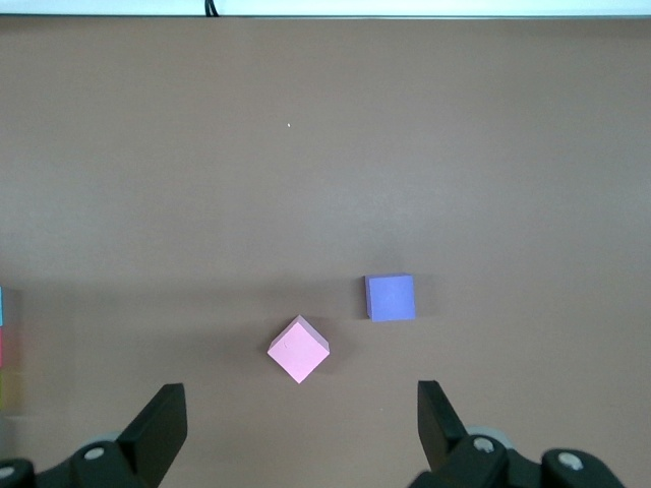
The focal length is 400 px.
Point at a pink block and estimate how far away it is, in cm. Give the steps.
Location: (299, 350)
Opposite edges: (282, 332), (316, 366)
Apparent size = √((316 - 282)² + (366 - 332)²) = 48 px
Actual size ≈ 6.5 cm
Depth = focal length · actual size / apparent size = 400 · 6.5 / 48 = 54.2 cm
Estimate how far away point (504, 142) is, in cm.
59.5
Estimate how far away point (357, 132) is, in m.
0.591
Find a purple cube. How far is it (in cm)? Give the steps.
Location: (390, 292)
Opposite edges: (367, 299), (413, 296)
Apparent size = √((413 - 367)² + (299 - 296)²) = 46 px
Actual size ≈ 6.2 cm
Depth = focal length · actual size / apparent size = 400 · 6.2 / 46 = 53.9 cm
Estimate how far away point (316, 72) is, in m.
0.589
